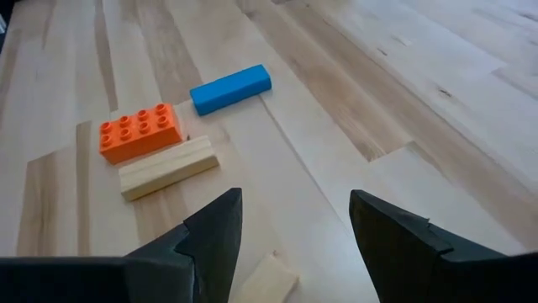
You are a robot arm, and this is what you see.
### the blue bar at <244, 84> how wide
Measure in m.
Roughly 0.027 meters.

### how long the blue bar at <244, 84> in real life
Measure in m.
Roughly 0.074 meters.

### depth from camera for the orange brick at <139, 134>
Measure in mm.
Roughly 226 millimeters.

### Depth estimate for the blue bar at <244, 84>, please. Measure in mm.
Roughly 256 millimeters.

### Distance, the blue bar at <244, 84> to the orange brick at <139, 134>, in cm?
Roughly 10.2 centimeters.

